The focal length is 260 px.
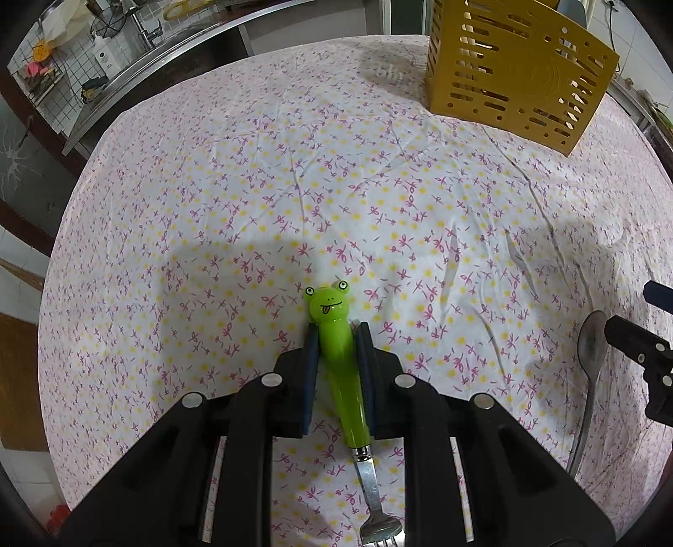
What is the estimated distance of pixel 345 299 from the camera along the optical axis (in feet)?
0.39

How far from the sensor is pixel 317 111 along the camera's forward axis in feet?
0.60

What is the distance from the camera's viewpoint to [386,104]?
18.2cm

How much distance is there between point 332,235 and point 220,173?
0.333 feet

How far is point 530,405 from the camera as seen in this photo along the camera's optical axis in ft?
0.32

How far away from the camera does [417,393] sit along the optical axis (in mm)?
70

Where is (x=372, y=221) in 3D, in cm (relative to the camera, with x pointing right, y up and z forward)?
(2.0, 2.6, 14.4)

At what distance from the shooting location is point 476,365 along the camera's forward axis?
11.2 centimetres

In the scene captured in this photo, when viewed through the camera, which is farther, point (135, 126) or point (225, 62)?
point (225, 62)

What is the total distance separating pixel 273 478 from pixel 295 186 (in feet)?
0.56

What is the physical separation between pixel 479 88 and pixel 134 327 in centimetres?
30.8

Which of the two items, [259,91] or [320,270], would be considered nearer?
[320,270]

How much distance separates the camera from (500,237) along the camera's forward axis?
13.4 centimetres

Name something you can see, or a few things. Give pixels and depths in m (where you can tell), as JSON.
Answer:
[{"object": "spoon", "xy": [591, 358]}, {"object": "frog-handled fork", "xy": [337, 358], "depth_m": 0.110}]

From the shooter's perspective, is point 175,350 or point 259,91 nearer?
point 175,350

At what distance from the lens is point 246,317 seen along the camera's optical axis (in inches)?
5.20

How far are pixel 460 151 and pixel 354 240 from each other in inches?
4.23

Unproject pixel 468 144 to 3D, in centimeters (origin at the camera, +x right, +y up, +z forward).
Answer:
(9.9, 9.3, 16.2)
